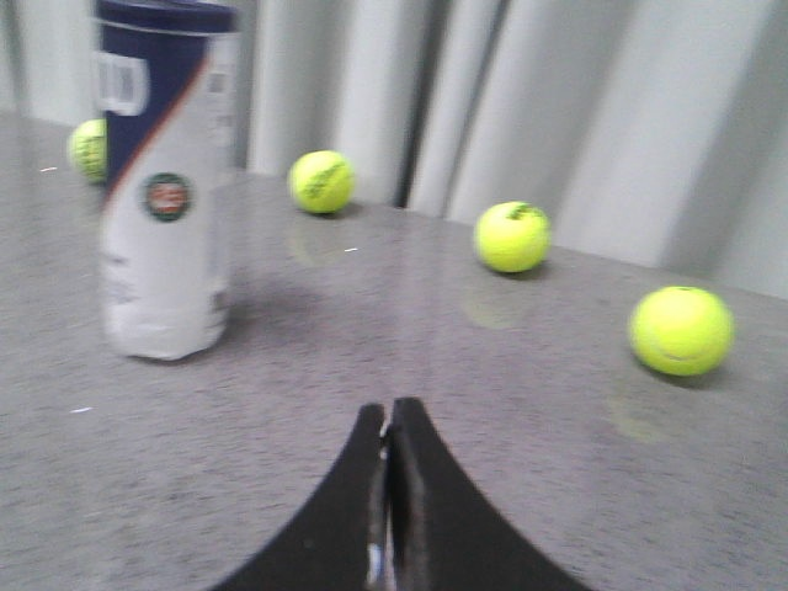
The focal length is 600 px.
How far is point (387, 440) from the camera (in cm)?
9.6
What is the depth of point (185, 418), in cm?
35.1
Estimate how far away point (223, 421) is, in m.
0.352
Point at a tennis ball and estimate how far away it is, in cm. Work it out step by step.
Pixel: (680, 325)
Opposite edges: (681, 287), (681, 374)
Size in the image = 374 - 287 = 87 px
Actual size ≈ 6.3 cm
Depth = focal length · actual size / size in the image = 600 · 6.3 / 87 = 43.4 cm
